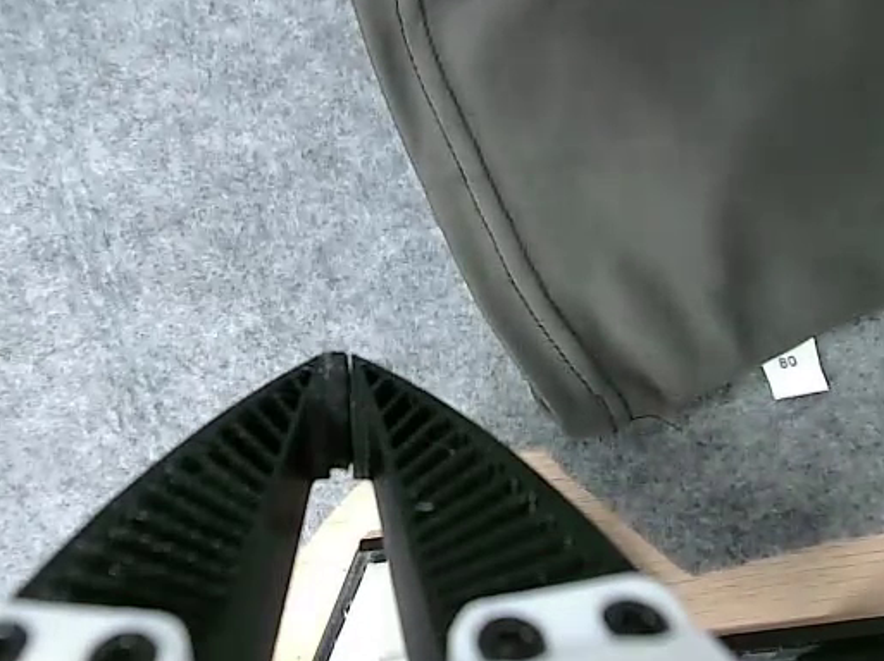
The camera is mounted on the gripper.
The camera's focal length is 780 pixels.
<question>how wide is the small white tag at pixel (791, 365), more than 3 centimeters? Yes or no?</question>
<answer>No</answer>
